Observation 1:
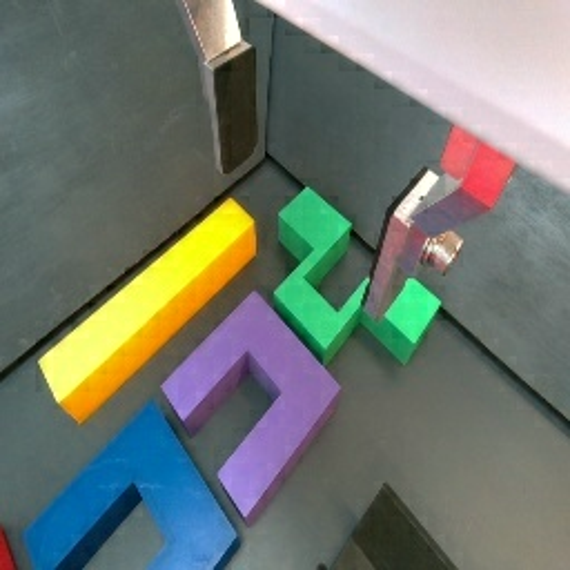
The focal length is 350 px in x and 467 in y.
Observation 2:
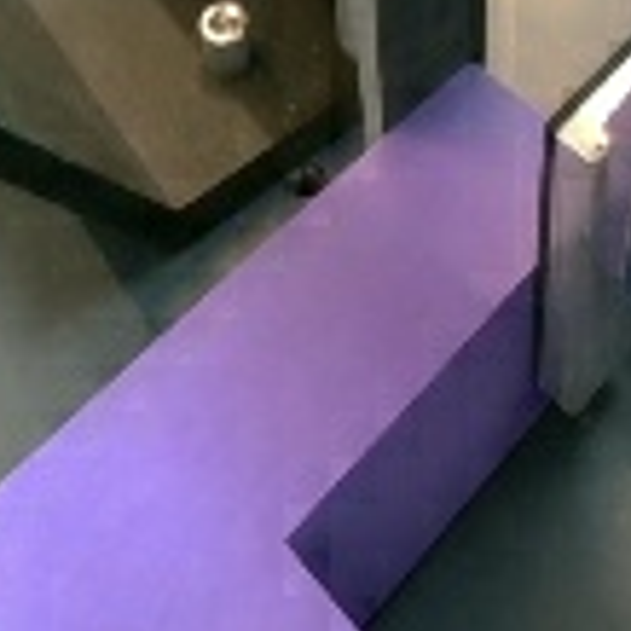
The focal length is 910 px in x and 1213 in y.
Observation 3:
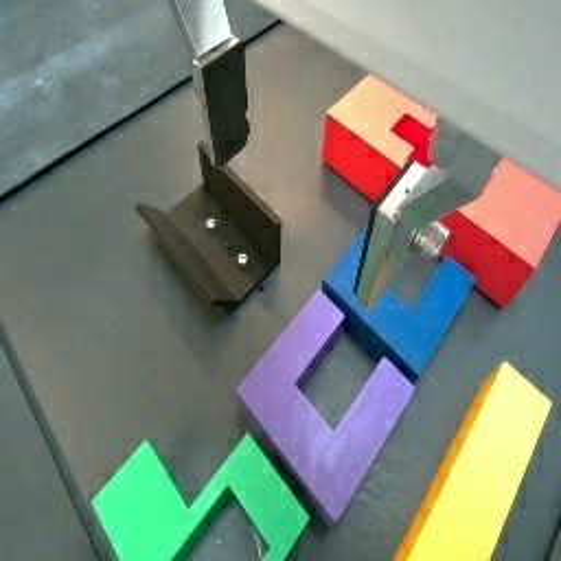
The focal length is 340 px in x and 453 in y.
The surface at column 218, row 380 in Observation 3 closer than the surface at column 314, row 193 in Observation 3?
yes
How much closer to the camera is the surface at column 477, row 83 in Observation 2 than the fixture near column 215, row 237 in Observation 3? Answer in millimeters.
200 mm
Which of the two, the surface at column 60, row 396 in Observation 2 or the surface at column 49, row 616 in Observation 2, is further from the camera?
the surface at column 60, row 396 in Observation 2
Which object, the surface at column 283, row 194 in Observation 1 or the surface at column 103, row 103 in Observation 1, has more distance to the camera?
the surface at column 283, row 194 in Observation 1
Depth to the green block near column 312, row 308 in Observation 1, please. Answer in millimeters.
approximately 303 mm
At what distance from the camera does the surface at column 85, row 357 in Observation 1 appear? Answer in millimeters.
approximately 273 mm
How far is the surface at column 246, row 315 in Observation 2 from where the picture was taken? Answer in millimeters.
approximately 134 mm
